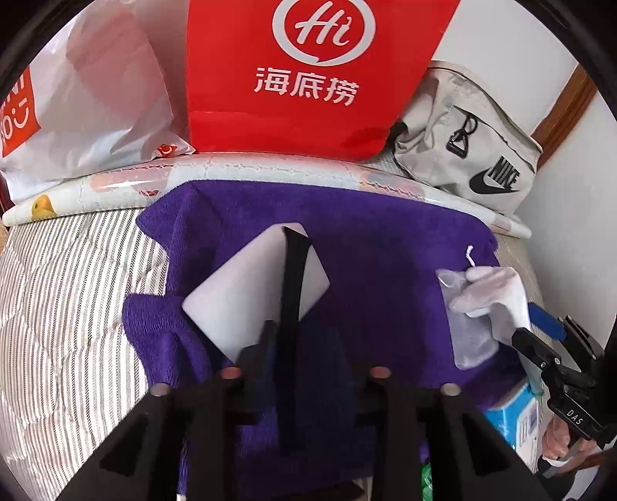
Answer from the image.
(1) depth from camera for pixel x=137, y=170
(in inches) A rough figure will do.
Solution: 6 inches
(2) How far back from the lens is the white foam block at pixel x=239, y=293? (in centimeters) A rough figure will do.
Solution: 12 centimeters
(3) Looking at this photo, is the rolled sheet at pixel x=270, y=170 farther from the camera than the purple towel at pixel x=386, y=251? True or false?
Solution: false
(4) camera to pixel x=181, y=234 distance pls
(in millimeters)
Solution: 136 millimeters
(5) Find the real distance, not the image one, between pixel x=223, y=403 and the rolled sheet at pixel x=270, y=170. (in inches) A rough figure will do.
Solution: 7 inches
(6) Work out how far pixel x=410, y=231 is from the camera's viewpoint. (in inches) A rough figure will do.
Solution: 9 inches
